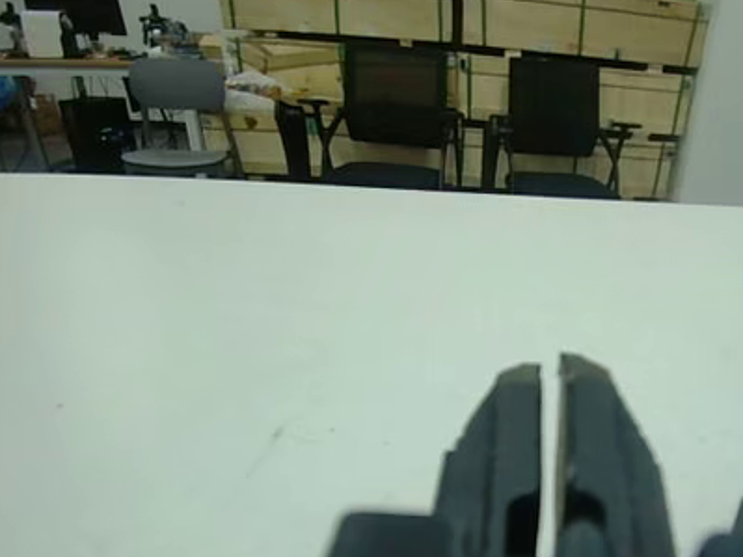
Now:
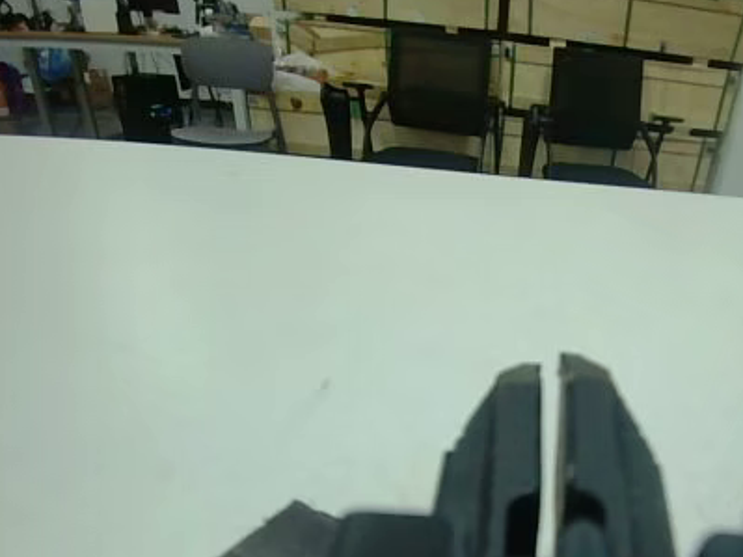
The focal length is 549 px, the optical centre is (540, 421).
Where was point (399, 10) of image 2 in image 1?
[351, 24]
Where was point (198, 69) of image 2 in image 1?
[147, 91]
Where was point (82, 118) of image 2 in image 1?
[30, 145]
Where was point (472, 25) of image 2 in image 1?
[426, 37]
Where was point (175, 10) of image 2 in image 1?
[122, 31]
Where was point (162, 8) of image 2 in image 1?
[109, 30]
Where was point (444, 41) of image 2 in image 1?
[399, 55]
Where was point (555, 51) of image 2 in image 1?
[511, 61]
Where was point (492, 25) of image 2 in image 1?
[446, 37]
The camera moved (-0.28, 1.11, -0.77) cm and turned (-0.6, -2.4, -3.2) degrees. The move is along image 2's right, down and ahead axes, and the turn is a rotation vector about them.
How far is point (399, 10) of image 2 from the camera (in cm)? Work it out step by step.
In image 1: (351, 24)
Lens distortion: small
Corrected for the turn = (351, 24) rotated by (0.6, 2.4, 3.2) degrees = (397, 11)
Disparity in x = 397 - 399 = -2 px, too small to triangulate
Estimated depth ≈ 241.0 cm
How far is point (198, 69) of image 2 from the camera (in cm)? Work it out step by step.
In image 1: (147, 91)
Lens distortion: small
Corrected for the turn = (147, 91) rotated by (0.6, 2.4, 3.2) degrees = (197, 72)
Disparity in y = 72 - 69 = 3 px, too small to triangulate
Estimated depth ≈ 226.4 cm
